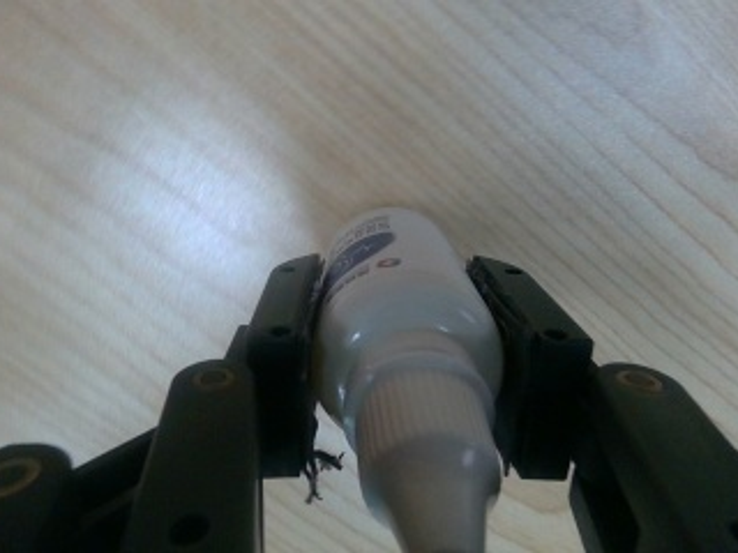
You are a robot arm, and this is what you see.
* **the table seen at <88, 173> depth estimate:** 0.12 m
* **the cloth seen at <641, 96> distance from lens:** cloth not visible
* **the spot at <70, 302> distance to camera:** 0.13 m
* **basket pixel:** can't see any basket
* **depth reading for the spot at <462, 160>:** 0.12 m
